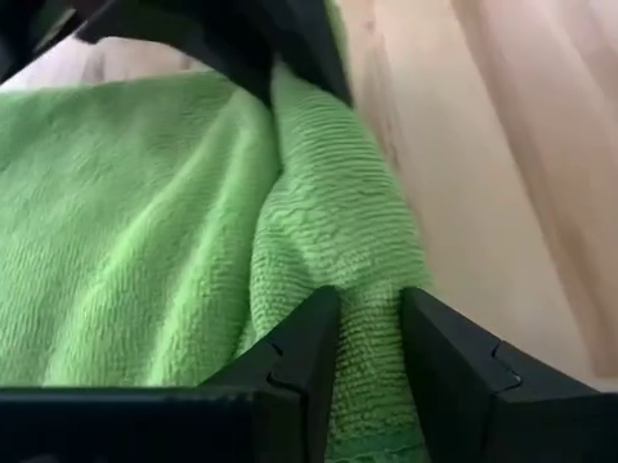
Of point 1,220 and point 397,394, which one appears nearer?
point 397,394

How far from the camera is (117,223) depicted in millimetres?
151

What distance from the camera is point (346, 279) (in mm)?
103

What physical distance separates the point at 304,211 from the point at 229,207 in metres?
0.04

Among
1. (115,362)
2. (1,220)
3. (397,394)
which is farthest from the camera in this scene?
(1,220)

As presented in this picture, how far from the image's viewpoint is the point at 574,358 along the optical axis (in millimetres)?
107

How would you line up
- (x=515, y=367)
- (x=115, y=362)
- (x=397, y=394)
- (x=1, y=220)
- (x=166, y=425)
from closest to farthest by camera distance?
(x=166, y=425) → (x=515, y=367) → (x=397, y=394) → (x=115, y=362) → (x=1, y=220)

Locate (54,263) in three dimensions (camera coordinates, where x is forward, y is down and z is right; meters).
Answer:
(0.145, 0.011, -0.085)

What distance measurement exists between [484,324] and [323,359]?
6.3 cm

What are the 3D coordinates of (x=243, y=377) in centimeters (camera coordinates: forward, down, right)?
(6.2, 2.2, -0.9)

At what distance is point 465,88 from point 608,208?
70 mm

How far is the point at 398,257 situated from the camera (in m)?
0.10

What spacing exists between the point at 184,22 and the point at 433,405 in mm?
125

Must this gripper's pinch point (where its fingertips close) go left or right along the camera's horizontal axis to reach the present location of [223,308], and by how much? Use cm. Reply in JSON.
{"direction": "left", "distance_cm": 4.3}

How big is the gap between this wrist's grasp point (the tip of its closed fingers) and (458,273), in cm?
3.3

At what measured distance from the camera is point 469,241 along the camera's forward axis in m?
0.13

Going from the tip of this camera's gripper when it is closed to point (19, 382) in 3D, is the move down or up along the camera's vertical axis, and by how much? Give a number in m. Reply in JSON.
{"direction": "down", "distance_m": 0.025}

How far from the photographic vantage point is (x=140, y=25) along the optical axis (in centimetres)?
13.4

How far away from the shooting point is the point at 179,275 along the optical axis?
134 millimetres

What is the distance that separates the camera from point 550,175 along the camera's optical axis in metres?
0.14

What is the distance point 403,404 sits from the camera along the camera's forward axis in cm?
9.2

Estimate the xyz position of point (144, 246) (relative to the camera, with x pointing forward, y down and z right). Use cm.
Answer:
(13.9, 0.5, -5.3)

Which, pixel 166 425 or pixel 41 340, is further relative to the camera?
pixel 41 340

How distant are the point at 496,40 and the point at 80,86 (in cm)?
18.0

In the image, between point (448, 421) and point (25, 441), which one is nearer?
point (25, 441)

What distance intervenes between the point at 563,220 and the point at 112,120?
17.3cm

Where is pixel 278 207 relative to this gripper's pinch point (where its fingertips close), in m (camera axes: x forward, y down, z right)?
(0.011, -0.027, -0.026)
